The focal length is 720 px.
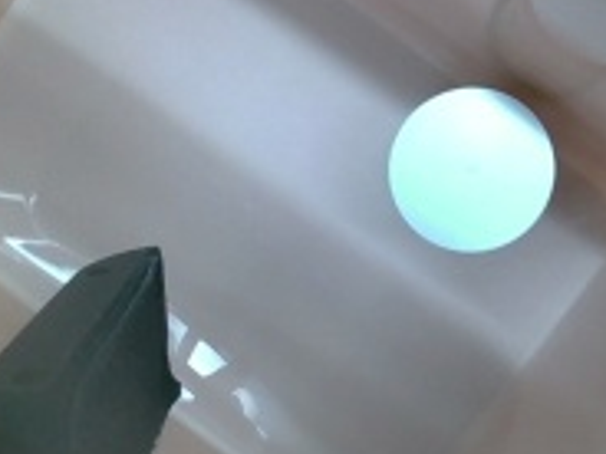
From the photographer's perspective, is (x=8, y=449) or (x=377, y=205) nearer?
(x=8, y=449)

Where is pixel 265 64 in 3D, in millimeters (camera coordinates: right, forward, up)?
(-12, 233, 52)

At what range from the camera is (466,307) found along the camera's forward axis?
9.05 inches

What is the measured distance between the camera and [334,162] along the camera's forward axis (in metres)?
0.232

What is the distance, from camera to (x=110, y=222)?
24.1 cm

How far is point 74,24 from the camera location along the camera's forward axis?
0.784ft

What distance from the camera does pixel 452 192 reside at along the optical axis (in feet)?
0.568

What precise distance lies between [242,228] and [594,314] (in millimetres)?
118

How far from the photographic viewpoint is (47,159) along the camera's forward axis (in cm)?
24.2

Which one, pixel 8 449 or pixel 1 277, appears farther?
pixel 1 277

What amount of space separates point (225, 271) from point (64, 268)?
55 mm

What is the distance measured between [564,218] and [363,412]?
91mm

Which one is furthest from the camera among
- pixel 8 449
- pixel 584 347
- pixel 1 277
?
pixel 1 277

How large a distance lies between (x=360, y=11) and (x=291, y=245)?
78 millimetres

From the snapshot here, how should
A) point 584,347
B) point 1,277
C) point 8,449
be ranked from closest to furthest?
point 8,449
point 584,347
point 1,277

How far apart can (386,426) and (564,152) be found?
0.106 metres

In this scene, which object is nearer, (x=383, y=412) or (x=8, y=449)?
(x=8, y=449)

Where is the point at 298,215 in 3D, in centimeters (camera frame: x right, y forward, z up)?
(-0.1, 23.4, 0.4)

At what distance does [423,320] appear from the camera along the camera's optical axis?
0.232m

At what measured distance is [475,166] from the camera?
17.2 cm

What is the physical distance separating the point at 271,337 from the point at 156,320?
0.144 m

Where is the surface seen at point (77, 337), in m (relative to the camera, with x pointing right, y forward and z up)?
(-0.024, 0.077, -0.012)

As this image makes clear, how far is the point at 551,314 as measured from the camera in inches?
8.94
